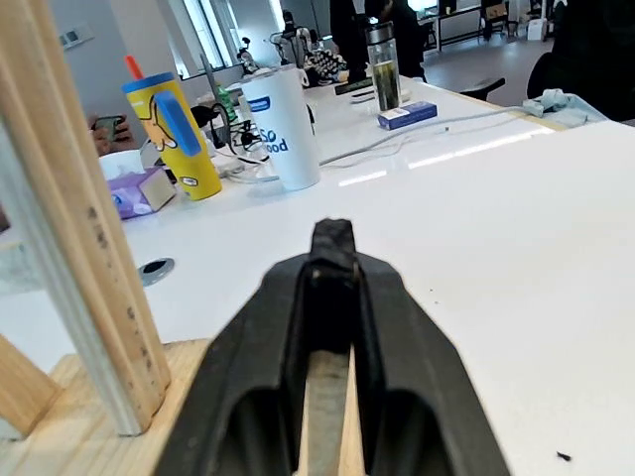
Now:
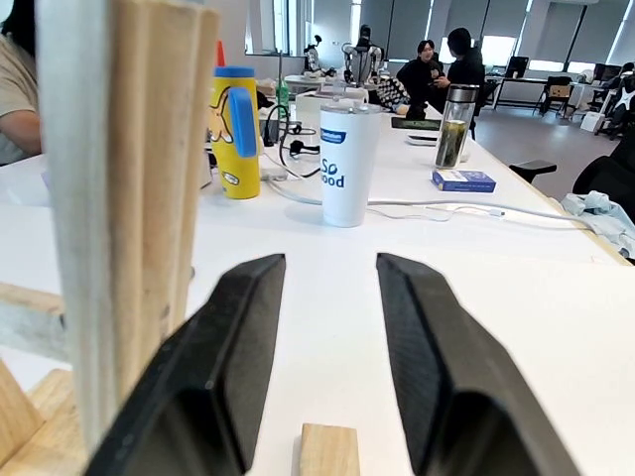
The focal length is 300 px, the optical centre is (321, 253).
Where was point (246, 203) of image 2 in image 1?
[212, 200]
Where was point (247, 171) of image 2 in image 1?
[201, 169]
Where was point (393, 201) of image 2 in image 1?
[344, 153]
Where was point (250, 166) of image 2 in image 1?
[202, 163]
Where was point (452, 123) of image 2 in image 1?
[381, 65]
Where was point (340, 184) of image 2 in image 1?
[284, 148]
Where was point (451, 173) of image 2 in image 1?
[394, 111]
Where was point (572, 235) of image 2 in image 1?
[514, 124]
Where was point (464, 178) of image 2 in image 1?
[406, 111]
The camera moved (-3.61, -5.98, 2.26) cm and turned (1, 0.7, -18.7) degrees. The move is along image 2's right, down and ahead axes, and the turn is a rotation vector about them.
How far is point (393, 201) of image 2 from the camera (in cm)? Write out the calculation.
Same point in image 1: (344, 153)
Lens distortion: small
Corrected for the turn = (344, 153) rotated by (-1, -0.7, 18.7) degrees = (370, 171)
Shift in y = 171 − 201 = -30 px
Pixels from centre = 171 − 253 = -82 px
Depth = (focal length × move down − pixels from centre × move ahead) ÷ shift = (300 × (-5.98) − (-82) × 2.26) ÷ (-30) = (-1794 − (-185.32)) ÷ (-30) = -1608.68 ÷ (-30) = 53.6 cm
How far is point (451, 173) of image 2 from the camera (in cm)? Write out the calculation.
Same point in image 1: (394, 111)
Lens distortion: small
Corrected for the turn = (394, 111) rotated by (-1, -0.7, 18.7) degrees = (430, 148)
Shift in y = 148 − 173 = -25 px
Pixels from centre = 148 − 253 = -105 px
Depth = (focal length × move down − pixels from centre × move ahead) ÷ shift = (300 × (-5.98) − (-105) × 2.26) ÷ (-25) = (-1794 − (-237.3)) ÷ (-25) = -1556.7 ÷ (-25) = 62.3 cm
